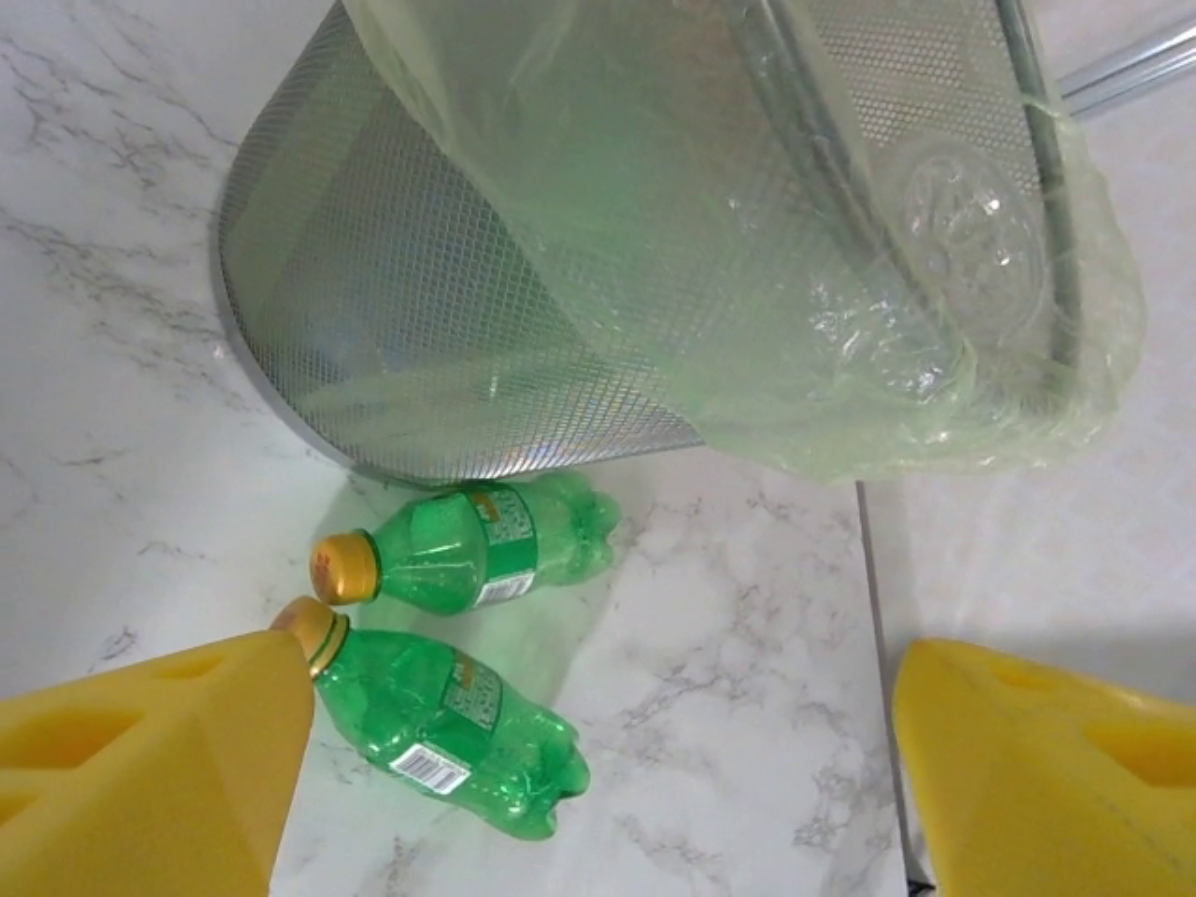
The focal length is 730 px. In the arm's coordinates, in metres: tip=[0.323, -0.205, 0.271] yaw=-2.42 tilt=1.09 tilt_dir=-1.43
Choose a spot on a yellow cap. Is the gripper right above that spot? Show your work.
Yellow cap: at (342, 559)
Where the gripper would land: (95, 673)
Offset right in the image ≈ 0.070 m
Offset up in the image ≈ 0.046 m
Image right, in the arm's axes = (cos(yaw), sin(yaw)) = (cos(-2.42), sin(-2.42)) = (-0.751, -0.661)
Image up, in the arm's axes = (-sin(yaw), cos(yaw)) = (0.661, -0.751)
Move = offset right · image right + offset up · image up = 0.070 · (-0.751, -0.661) + 0.046 · (0.661, -0.751) = (-0.022, -0.081) m
New position = tip + move = (0.323, -0.205) + (-0.022, -0.081) = (0.301, -0.286) m
Length of the move = √((-0.022)² + (-0.081)²) = 0.084 m
Lined up (within 0.02 m)? 0.084 ≥ 0.02, so no
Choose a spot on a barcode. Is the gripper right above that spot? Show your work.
Barcode: at (421, 765)
Where the gripper would land: (95, 673)
Offset right in the image ≈ 0.111 m
Offset up in the image ≈ -0.033 m
Image right, in the arm's axes = (cos(yaw), sin(yaw)) = (cos(-2.42), sin(-2.42)) = (-0.751, -0.661)
Image up, in the arm's axes = (-sin(yaw), cos(yaw)) = (0.661, -0.751)
Move = offset right · image right + offset up · image up = 0.111 · (-0.751, -0.661) + (-0.033) · (0.661, -0.751) = (-0.105, -0.049) m
New position = tip + move = (0.323, -0.205) + (-0.105, -0.049) = (0.218, -0.254) m
Length of the move = √((-0.105)² + (-0.049)²) = 0.116 m
Lined up (within 0.02 m)? 0.116 ≥ 0.02, so no
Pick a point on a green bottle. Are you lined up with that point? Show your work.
Green bottle: at (430, 714)
Where the gripper would land: (95, 673)
Offset right in the image ≈ 0.108 m
Offset up in the image ≈ -0.014 m
Image right, in the arm's axes = (cos(yaw), sin(yaw)) = (cos(-2.42), sin(-2.42)) = (-0.751, -0.661)
Image up, in the arm's axes = (-sin(yaw), cos(yaw)) = (0.661, -0.751)
Move = offset right · image right + offset up · image up = 0.108 · (-0.751, -0.661) + (-0.014) · (0.661, -0.751) = (-0.090, -0.061) m
New position = tip + move = (0.323, -0.205) + (-0.090, -0.061) = (0.233, -0.266) m
Length of the move = √((-0.090)² + (-0.061)²) = 0.109 m
Lined up (within 0.02 m)? 0.109 ≥ 0.02, so no
